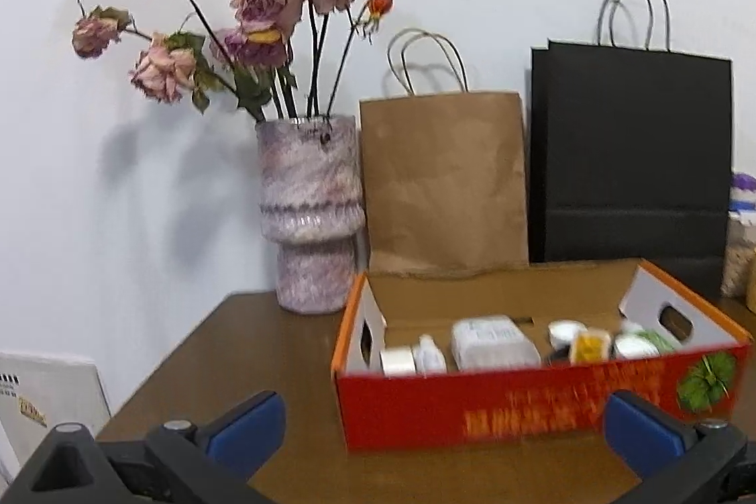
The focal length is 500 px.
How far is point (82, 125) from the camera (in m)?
0.641
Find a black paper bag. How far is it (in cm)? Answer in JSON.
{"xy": [629, 130], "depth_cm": 55.6}
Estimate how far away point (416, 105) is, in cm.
60.5
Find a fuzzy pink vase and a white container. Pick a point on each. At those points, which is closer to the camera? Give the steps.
Fuzzy pink vase: at (312, 190), depth ≈ 55.7 cm
White container: at (483, 342), depth ≈ 43.2 cm
Depths: 43.2 < 55.7
Closer: white container
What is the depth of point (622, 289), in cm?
57.3
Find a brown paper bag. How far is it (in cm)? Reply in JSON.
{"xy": [443, 160], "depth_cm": 61.3}
